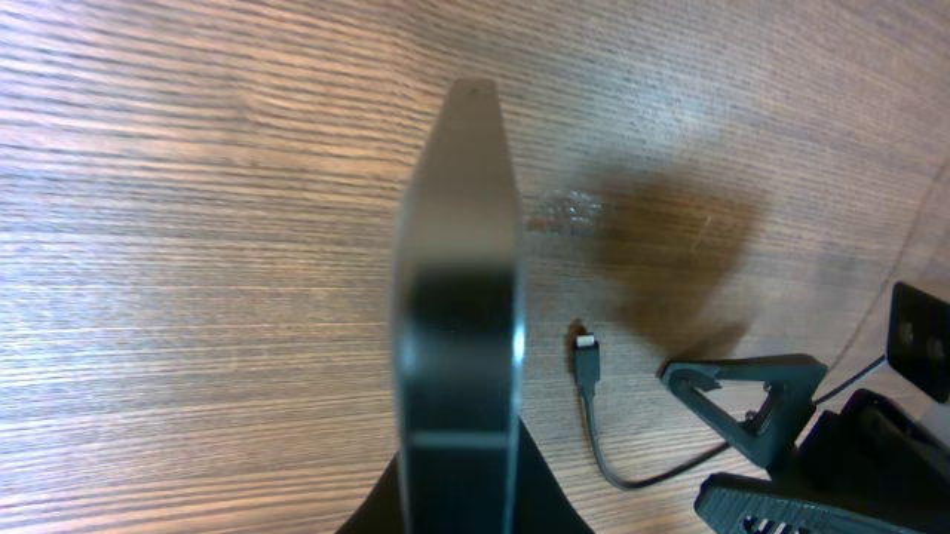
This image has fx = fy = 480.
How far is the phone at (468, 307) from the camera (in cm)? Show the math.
Real size ~ 1.3 cm
Opposite edges: (392, 307), (521, 307)
Size in pixels = 521 - 392 = 129 px
Distance from the camera = focal length * real size / size in pixels = 480 * 1.3 / 129 = 4.8 cm
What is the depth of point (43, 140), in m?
0.120
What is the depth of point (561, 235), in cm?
19.2
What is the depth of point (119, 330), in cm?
14.9
